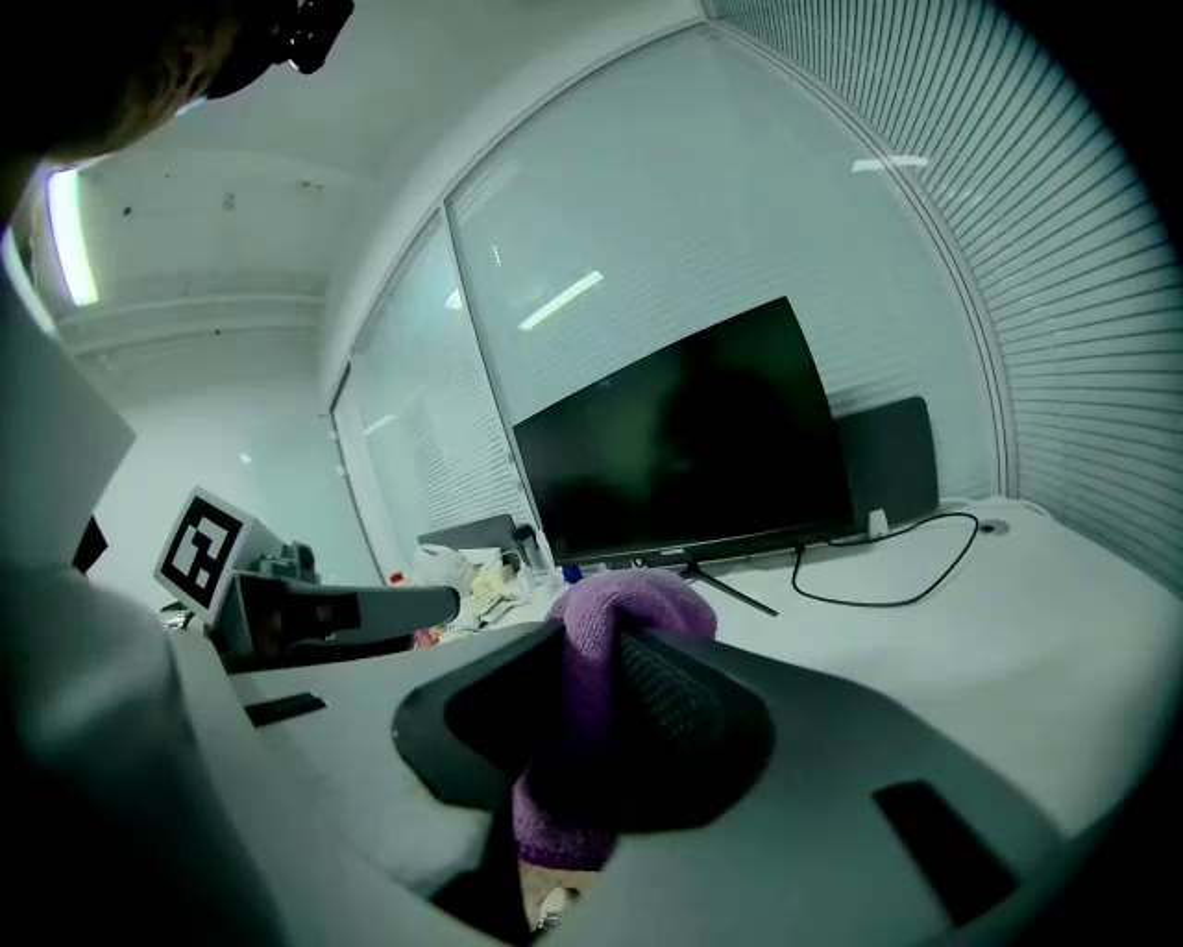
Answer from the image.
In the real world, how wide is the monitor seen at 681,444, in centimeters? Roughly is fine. 36 centimeters
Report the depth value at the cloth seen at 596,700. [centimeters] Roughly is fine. 9 centimeters
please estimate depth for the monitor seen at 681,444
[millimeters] 467 millimeters
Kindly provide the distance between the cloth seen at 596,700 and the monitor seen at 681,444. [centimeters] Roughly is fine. 43 centimeters
